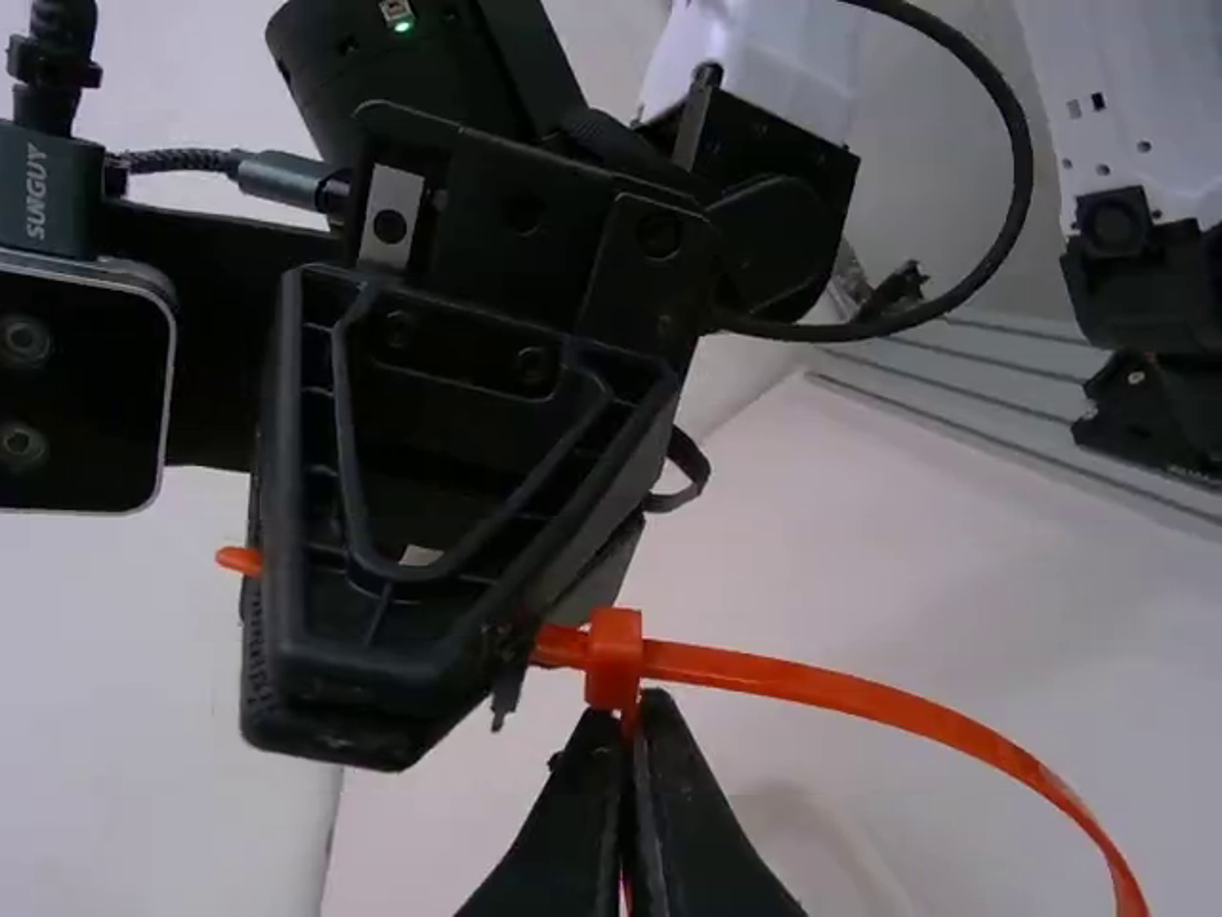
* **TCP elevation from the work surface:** 0.305 meters.
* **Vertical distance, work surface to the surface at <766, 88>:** 0.346 meters.
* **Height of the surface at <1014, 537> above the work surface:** 0.000 meters.
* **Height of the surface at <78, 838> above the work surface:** 0.200 meters.
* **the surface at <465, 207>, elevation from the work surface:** 0.368 meters.
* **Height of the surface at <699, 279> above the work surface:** 0.335 meters.
